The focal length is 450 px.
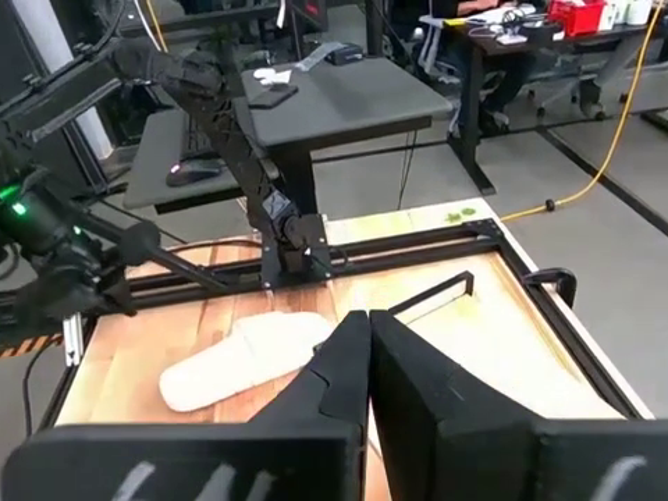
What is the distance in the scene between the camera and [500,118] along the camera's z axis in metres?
3.377

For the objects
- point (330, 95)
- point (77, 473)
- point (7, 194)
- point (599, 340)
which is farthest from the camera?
point (599, 340)

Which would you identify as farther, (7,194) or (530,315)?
(530,315)

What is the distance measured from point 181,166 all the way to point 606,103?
373.7cm

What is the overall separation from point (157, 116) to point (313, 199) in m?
0.710

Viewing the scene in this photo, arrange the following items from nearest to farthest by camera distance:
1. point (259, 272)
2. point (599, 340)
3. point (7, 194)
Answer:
point (7, 194), point (259, 272), point (599, 340)

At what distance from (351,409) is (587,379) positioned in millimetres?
648

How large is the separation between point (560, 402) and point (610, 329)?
1.532 m

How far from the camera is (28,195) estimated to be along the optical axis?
43.2cm

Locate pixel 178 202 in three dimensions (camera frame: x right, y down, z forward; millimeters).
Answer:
(-357, -110, 1034)

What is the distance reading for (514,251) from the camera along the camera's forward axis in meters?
0.815

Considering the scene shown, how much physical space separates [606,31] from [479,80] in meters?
0.670

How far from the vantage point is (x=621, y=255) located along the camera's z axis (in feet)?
7.202

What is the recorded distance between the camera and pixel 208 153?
1.121m

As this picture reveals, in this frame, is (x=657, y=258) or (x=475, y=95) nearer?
(x=657, y=258)

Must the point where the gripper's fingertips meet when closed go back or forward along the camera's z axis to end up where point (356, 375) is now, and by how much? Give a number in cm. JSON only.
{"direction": "back", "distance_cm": 3.8}

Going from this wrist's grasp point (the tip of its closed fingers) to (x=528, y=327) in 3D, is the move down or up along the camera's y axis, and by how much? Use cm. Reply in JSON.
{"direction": "down", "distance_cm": 9.7}

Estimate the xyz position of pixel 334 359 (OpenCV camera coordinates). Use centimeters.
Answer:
(0.0, 1.9, 7.7)

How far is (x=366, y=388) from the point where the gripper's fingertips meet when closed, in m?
0.042

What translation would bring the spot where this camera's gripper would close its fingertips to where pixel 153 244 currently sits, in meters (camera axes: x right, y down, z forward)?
(-0.221, -0.026, 0.416)

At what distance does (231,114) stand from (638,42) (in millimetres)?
2937

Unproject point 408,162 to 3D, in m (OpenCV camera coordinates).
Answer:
(0.529, -0.627, 3.209)

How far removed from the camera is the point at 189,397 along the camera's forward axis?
0.606 metres

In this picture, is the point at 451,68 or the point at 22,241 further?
the point at 451,68

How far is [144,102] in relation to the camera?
3999 mm

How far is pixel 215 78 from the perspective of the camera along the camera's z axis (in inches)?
21.27

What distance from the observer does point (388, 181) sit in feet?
9.901
